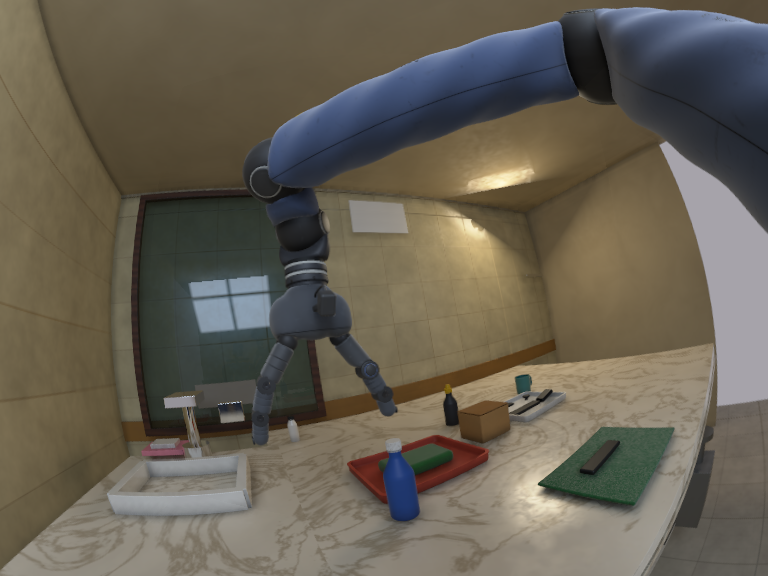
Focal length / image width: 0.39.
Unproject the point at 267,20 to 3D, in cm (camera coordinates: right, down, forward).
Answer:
(-41.0, -94.2, 69.0)

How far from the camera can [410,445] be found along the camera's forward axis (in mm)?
911

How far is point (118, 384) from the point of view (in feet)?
3.847

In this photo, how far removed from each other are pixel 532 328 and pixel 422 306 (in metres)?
1.293

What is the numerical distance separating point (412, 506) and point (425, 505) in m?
0.070

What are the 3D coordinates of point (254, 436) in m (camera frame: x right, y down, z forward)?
(-0.155, 0.177, 0.302)

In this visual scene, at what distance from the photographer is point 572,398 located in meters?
1.025

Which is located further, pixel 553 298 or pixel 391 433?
pixel 553 298

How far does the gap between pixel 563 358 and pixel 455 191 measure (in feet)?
6.604

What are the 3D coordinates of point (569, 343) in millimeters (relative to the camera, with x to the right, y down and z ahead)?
(1882, 563, 2584)

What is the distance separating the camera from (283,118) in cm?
124.0

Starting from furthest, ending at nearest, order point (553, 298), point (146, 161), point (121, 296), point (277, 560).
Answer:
1. point (553, 298)
2. point (121, 296)
3. point (146, 161)
4. point (277, 560)

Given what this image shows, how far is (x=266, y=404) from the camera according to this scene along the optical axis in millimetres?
315

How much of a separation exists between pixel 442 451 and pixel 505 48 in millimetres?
904

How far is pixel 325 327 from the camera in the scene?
1.194 ft

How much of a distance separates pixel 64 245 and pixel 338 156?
1.430 meters

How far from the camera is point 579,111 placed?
1329 millimetres

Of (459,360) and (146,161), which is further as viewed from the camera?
(459,360)

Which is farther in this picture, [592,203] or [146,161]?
[592,203]

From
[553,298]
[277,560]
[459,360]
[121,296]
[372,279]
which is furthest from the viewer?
[553,298]

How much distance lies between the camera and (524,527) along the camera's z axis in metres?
0.377

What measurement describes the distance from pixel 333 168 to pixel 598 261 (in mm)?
2825

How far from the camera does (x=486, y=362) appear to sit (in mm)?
2275
